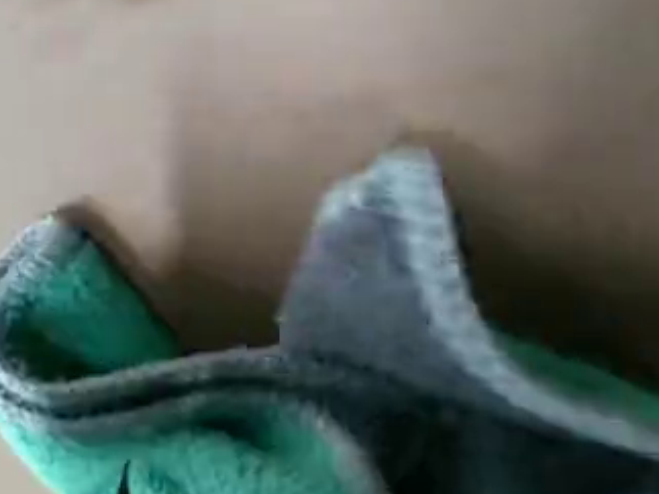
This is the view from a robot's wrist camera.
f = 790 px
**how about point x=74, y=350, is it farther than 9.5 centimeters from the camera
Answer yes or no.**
Yes

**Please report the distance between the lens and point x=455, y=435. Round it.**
10 centimeters

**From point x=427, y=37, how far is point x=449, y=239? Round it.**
2 centimeters

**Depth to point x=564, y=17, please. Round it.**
8 centimeters

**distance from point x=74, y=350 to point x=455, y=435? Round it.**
6 centimeters

